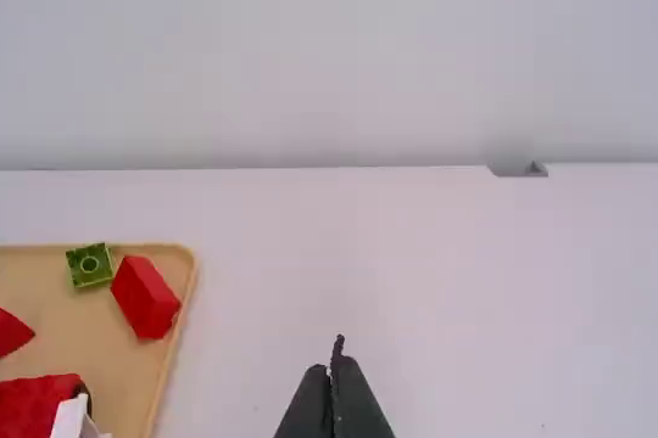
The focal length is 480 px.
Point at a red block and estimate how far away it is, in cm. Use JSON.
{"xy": [150, 305], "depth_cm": 33.0}
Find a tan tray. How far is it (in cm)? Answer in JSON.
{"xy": [84, 337], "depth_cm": 34.0}
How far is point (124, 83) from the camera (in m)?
0.53
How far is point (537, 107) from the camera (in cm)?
57.0
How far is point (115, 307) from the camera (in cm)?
36.6
